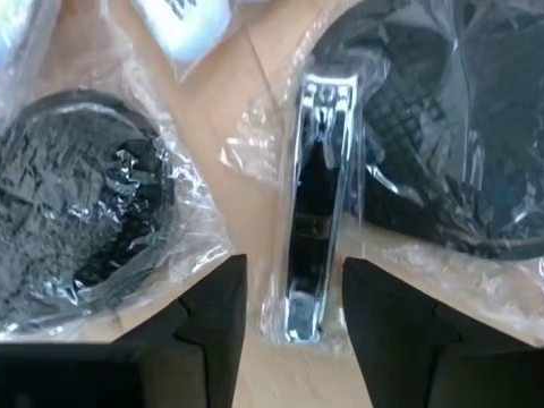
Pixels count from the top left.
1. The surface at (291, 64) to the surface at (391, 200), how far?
53 mm
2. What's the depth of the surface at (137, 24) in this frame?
123 mm
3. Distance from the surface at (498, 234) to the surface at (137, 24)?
131 mm
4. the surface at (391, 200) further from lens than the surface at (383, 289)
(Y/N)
Y
